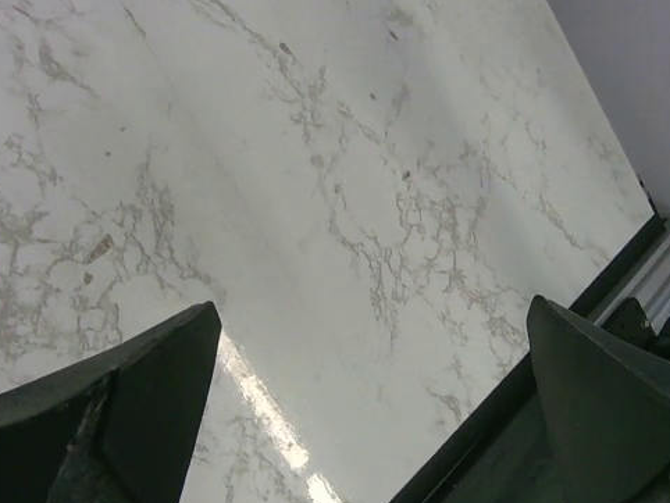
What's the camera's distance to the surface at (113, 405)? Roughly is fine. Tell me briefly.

9 cm or so.

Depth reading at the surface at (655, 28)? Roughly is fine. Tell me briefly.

67 cm, roughly.

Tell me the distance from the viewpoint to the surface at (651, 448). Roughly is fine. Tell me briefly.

Estimated at 8 cm.

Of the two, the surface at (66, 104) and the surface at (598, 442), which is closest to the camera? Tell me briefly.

The surface at (598, 442) sits closer.

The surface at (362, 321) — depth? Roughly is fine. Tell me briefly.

Somewhere near 48 cm.

